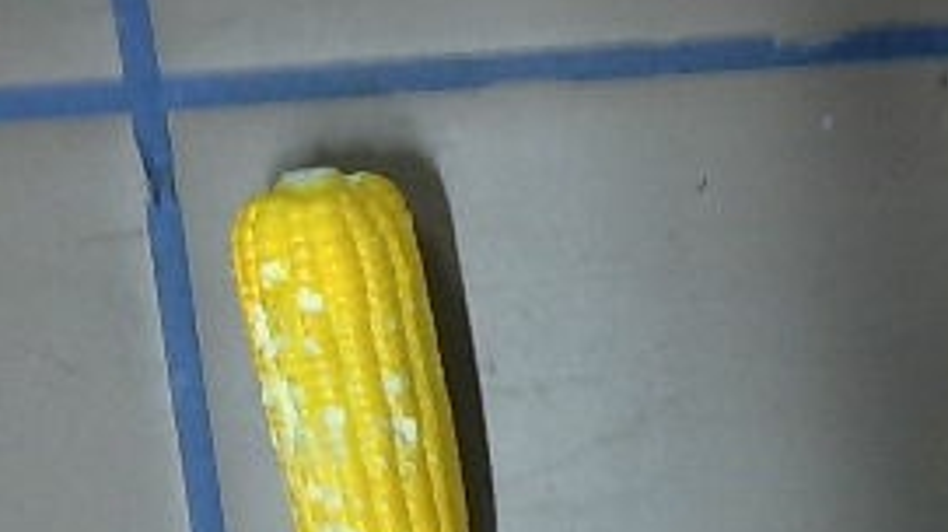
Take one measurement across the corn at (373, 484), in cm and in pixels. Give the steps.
Real size ≈ 4.5 cm
Endpoints: (288, 503), (455, 466)
Size in the image = √((455 - 288)² + (503 - 466)²) = 171 px
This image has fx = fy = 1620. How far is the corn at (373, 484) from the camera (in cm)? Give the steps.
Distance from the camera = focal length × real size / size in the image = 1620 × 4.5 / 171 = 42.6 cm
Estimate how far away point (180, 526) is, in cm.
48.1
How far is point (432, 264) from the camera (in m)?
0.463
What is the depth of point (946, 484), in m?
0.478
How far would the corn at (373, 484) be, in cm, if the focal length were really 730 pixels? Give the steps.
Distance from the camera = focal length × real size / size in the image = 730 × 4.5 / 171 = 19.2 cm
